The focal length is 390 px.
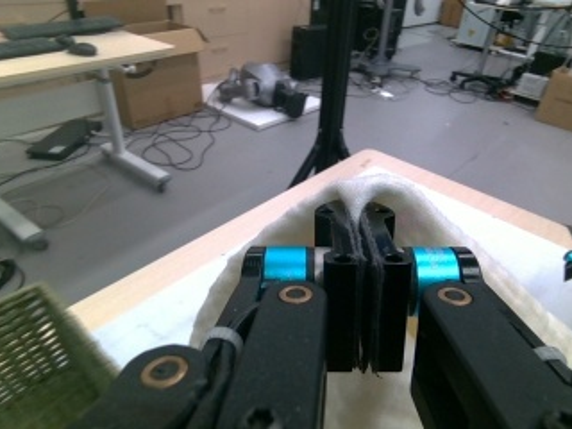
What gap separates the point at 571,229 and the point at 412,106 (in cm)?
247.9

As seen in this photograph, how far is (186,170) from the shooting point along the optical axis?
6.506ft

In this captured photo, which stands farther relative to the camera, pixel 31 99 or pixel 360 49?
pixel 360 49

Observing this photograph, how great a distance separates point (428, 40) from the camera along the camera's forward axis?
4582 millimetres

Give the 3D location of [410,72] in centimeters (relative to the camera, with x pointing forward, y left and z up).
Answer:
(351.6, -115.8, 132.4)

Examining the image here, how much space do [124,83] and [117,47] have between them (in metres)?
0.689

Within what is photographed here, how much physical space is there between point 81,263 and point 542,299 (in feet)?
4.617

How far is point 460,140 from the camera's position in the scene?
246.1 cm

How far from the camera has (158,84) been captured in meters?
2.318

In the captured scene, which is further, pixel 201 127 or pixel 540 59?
pixel 540 59

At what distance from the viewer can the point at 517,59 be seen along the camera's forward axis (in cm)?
357.1

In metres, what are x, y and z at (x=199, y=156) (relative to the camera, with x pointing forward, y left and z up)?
(2.120, 0.463, 0.314)

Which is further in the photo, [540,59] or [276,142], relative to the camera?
[540,59]

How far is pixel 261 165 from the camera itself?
2060 millimetres

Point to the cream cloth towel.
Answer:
[397,202]

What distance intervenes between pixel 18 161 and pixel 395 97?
2558mm

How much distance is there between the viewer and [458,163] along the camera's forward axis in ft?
7.180

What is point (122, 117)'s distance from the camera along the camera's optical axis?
233.4 centimetres
